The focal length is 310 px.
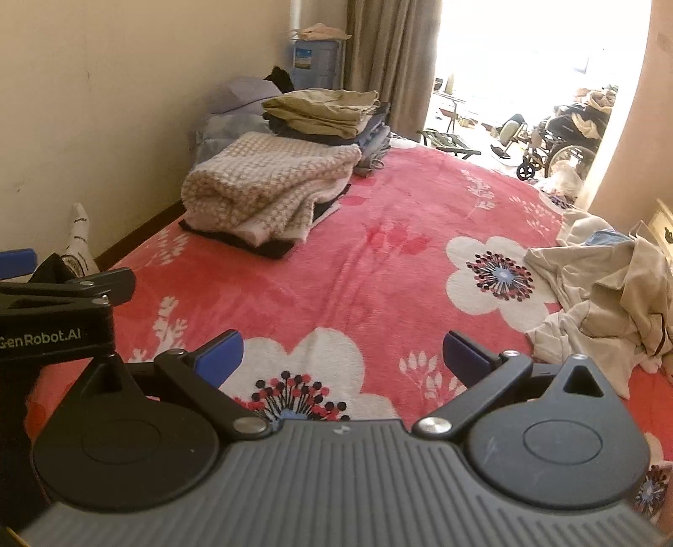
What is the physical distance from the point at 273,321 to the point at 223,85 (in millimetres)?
1312

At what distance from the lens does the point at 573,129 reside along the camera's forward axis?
1.529m

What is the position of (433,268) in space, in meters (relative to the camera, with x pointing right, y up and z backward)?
(0.142, -0.009, -0.481)

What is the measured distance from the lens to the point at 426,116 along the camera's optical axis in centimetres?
161.0

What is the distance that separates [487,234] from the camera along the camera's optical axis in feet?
1.888

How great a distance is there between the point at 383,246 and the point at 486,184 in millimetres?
439

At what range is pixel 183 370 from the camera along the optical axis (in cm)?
7.6

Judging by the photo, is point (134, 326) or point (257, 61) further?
point (257, 61)

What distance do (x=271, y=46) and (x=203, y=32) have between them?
483 millimetres

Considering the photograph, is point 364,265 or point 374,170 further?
point 374,170

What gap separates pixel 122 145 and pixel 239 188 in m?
0.887

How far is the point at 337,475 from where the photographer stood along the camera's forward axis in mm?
45

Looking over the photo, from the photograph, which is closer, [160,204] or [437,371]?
[437,371]

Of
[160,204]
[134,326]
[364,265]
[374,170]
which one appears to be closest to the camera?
[134,326]

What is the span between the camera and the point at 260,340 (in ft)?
1.152

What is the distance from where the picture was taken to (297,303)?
40.2 centimetres

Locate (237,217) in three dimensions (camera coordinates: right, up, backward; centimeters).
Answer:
(-15.8, 6.8, -44.0)

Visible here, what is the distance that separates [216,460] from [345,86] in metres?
1.961

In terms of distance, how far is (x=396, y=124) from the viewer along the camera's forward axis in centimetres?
164.0

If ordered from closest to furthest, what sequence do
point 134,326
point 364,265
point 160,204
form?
point 134,326 → point 364,265 → point 160,204

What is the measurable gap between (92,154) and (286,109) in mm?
781

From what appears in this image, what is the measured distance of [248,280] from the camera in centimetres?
42.1

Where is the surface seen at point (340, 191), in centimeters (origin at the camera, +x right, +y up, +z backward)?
(-0.8, 13.3, -56.7)
